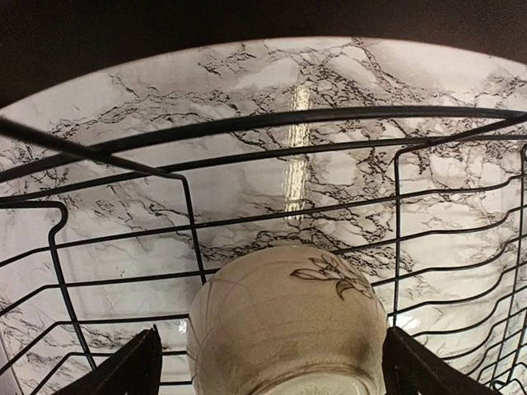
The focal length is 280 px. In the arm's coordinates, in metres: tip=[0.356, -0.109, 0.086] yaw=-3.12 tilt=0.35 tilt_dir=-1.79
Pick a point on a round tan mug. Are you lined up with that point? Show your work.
Round tan mug: pixel (288, 321)
Where the gripper would land: (271, 347)
Gap right in the picture: about 0.006 m
Gap up in the picture: about 0.012 m
Picture right, in the arm's axes = (cos(yaw), sin(yaw)) = (cos(-3.12), sin(-3.12)) = (-1.000, -0.022)
Picture up, in the arm's axes = (-sin(yaw), cos(yaw)) = (0.022, -1.000)
Move = gap right * picture right + gap up * picture up = 0.006 * (-1.000, -0.022) + 0.012 * (0.022, -1.000) = (-0.006, -0.012) m
Target = tip + move = (0.356, -0.109) + (-0.006, -0.012) = (0.350, -0.121) m
Distance to move = sqrt((-0.006)^2 + (-0.012)^2) = 0.013 m
Lined up (within 0.02 m)? 0.013 < 0.02, so yes
